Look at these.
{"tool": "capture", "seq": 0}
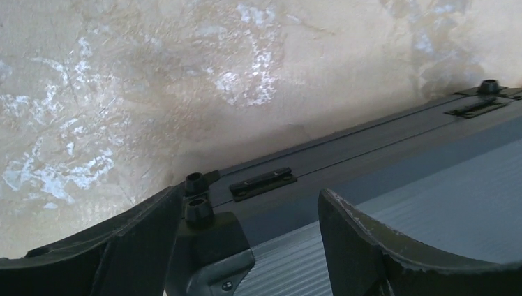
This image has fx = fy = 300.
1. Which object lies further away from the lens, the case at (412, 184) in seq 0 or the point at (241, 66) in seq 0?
The point at (241, 66) in seq 0
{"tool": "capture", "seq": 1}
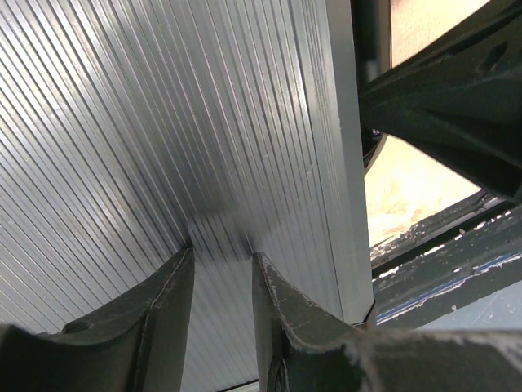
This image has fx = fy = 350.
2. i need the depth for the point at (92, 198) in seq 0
0.227 m
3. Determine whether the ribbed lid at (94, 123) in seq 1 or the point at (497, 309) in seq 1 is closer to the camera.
The ribbed lid at (94, 123) in seq 1
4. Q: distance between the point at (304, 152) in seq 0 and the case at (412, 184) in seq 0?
0.085 m
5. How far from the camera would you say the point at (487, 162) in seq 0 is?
0.196 m
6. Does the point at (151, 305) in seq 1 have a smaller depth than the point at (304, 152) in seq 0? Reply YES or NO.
YES
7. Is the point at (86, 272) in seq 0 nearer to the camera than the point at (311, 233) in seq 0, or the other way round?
The point at (86, 272) in seq 0
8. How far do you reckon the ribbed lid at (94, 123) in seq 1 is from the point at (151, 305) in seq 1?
0.061 m
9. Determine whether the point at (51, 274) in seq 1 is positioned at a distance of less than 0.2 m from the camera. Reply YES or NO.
YES
